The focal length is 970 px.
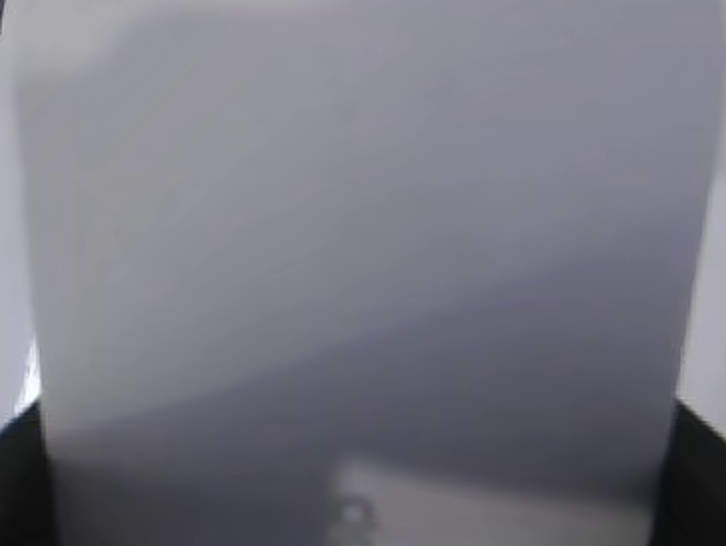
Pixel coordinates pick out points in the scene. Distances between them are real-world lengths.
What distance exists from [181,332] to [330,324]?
0.014 meters

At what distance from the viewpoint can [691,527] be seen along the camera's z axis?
0.092 meters

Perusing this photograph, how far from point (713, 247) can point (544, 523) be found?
158mm

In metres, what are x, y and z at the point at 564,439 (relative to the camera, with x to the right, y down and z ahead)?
(0.020, 0.016, 0.096)

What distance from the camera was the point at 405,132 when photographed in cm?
8.5

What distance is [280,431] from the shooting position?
0.312 feet

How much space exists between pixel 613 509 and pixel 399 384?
2.6 cm

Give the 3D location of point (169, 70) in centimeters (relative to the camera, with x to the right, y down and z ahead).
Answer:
(-1.7, -1.8, 8.4)

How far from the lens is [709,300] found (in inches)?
9.58

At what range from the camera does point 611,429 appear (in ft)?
0.316

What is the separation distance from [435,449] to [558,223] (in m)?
0.025

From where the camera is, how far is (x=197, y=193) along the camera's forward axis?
3.43 inches

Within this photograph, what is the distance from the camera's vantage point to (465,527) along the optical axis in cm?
9.9

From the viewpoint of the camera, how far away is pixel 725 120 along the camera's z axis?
0.230m

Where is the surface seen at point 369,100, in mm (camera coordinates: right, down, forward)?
(1, -15, 84)

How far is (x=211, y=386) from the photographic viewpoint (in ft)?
0.307
